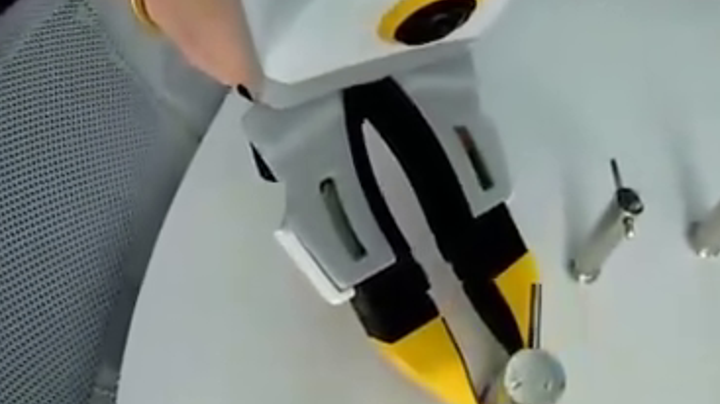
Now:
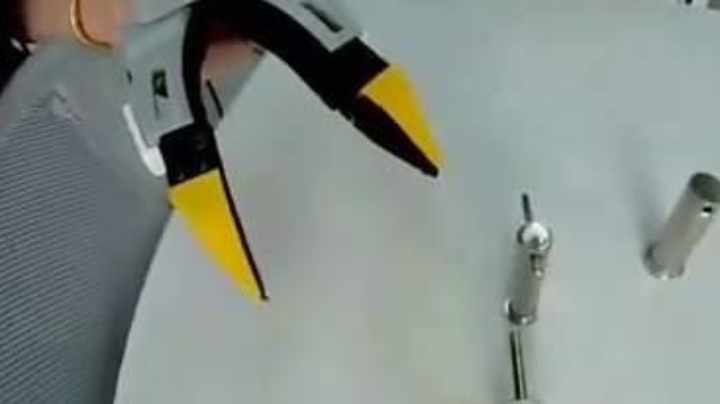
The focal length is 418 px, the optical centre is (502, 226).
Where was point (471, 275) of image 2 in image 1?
[532, 229]
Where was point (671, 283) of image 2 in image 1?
[708, 262]
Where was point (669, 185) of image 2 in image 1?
[713, 172]
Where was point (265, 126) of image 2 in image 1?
hidden
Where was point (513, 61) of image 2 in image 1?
[566, 28]
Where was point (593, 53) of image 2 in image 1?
[640, 33]
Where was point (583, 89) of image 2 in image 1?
[633, 66]
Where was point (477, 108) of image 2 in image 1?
[534, 68]
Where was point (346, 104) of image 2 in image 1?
moved
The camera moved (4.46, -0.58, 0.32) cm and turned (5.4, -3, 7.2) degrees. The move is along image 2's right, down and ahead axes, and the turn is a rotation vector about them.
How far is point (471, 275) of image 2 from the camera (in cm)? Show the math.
Same point in image 1: (532, 229)
Lens distortion: small
Corrected for the turn = (532, 229) rotated by (-5.4, 3, -7.2) degrees = (557, 263)
Shift in x = 557 - 471 = 86 px
Pixels from centre = 557 - 502 = 55 px
Depth = (focal length * move right - pixels from centre * move ahead) / shift = (418 * 4.46 - 55 * 0.32) / 86 = (1864.28 - 17.6) / 86 = 1846.68 / 86 = 21.5 cm
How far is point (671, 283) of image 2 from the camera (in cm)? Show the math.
Same point in image 1: (708, 262)
Lens distortion: too large to triangulate
Depth by eye ≈ 21.7 cm
